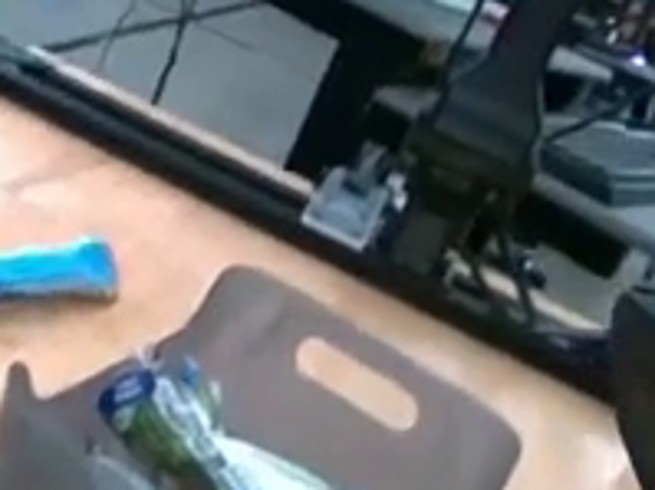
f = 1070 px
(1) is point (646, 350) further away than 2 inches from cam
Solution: Yes
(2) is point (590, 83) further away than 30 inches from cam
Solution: Yes
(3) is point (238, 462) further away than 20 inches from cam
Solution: No
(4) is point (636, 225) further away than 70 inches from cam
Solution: No
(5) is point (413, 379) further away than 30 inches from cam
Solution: No
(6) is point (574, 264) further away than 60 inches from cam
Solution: No
